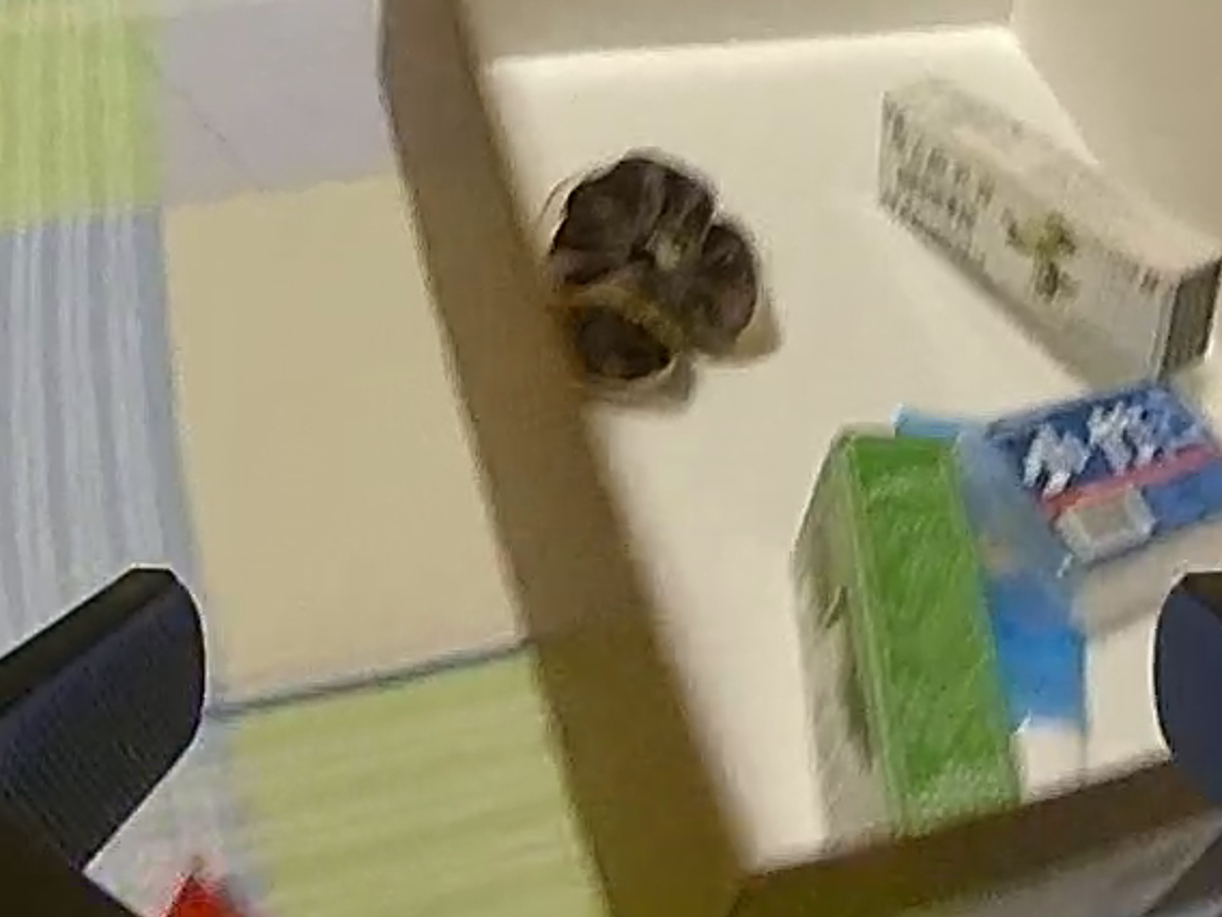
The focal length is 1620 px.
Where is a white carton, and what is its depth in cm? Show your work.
Pixel: (1048, 227)
Opposite edges: (995, 302), (1088, 160)
Size in pixels = √((1088 − 995)² + (302 − 160)²) = 170 px
Actual size ≈ 5.2 cm
Depth = focal length × actual size / size in pixels = 1620 × 5.2 / 170 = 49.6 cm
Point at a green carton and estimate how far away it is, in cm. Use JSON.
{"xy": [908, 659], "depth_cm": 34.4}
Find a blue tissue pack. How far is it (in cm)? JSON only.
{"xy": [1124, 485], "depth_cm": 40.9}
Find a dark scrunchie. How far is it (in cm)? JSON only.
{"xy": [652, 267], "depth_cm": 44.4}
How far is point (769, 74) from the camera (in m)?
0.56
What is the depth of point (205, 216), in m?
0.48
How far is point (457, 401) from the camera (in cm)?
44.5
